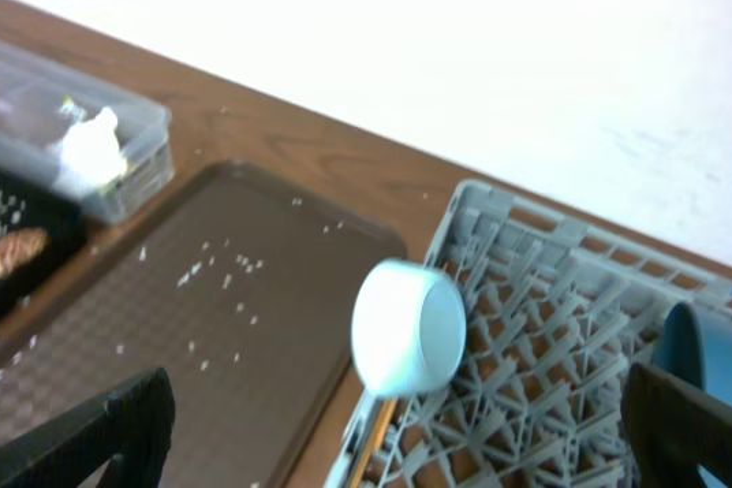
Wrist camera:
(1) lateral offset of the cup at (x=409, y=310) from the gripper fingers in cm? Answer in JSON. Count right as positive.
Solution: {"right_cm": 0.8}
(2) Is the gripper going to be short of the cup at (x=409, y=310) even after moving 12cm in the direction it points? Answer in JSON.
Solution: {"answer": true}
